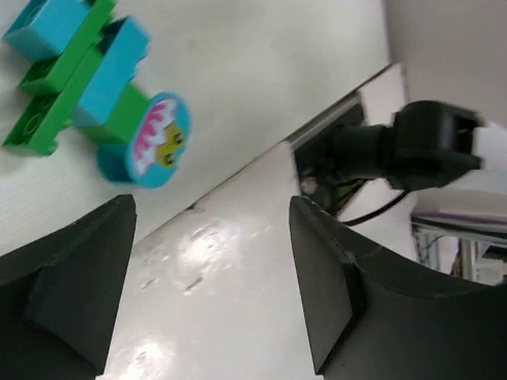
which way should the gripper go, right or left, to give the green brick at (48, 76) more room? right
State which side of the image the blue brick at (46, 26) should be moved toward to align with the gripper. right
